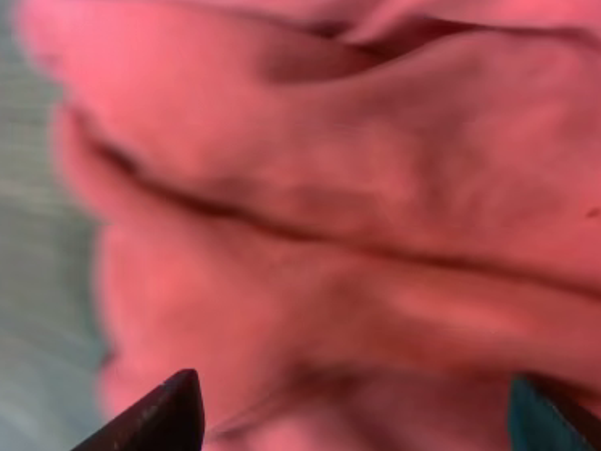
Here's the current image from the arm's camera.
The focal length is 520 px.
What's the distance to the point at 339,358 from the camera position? 11.7cm.
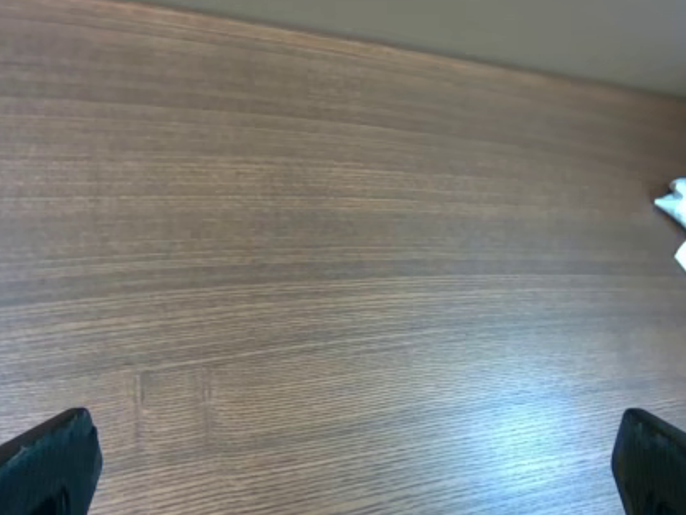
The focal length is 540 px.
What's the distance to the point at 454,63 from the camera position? 51.6cm.
